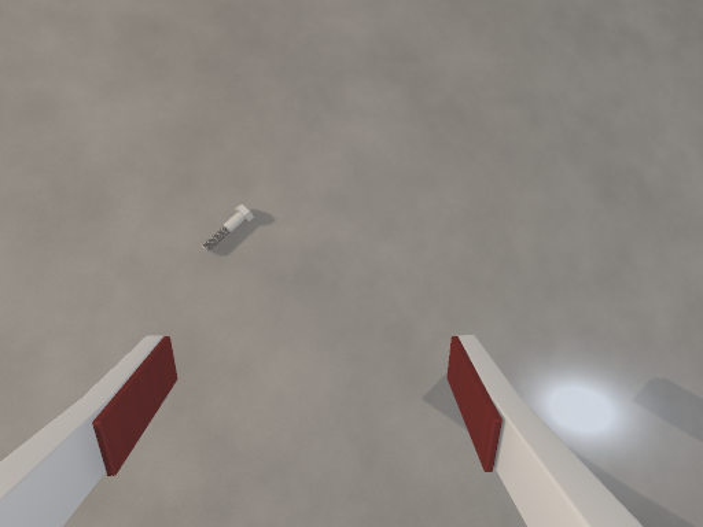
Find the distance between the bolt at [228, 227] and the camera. 21 centimeters.
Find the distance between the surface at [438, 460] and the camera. 21 centimeters.
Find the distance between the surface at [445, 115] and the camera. 26 centimeters.
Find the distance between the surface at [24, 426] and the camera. 18 centimeters.
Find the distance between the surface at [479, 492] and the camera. 21 centimeters.
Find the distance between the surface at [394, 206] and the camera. 24 centimeters.
